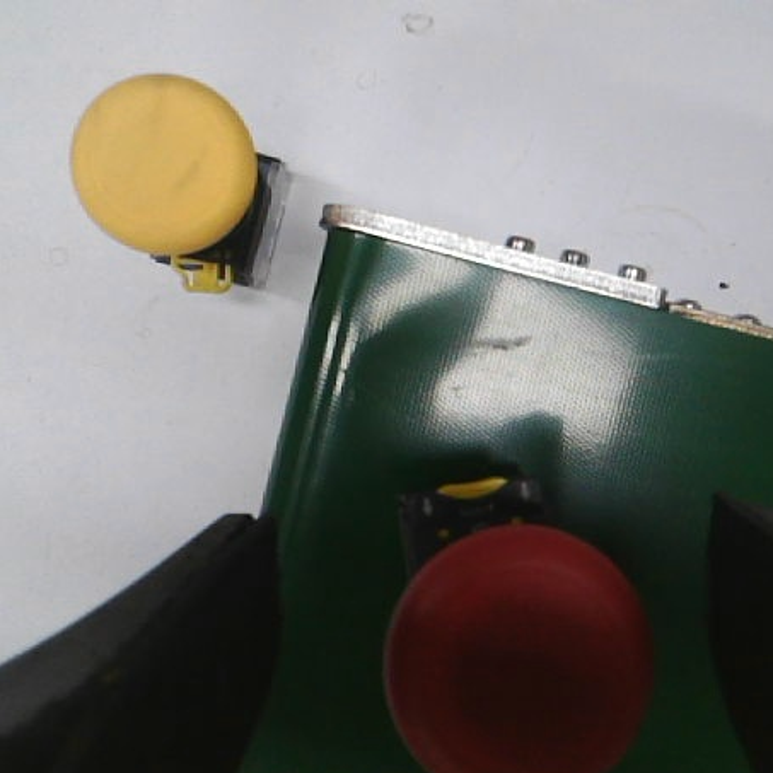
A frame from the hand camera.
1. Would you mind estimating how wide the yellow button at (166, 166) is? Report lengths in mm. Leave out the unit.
39
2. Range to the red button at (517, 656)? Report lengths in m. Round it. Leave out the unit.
0.12
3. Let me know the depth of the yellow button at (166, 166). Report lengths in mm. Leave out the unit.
182
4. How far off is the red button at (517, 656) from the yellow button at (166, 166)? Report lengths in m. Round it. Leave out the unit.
0.13
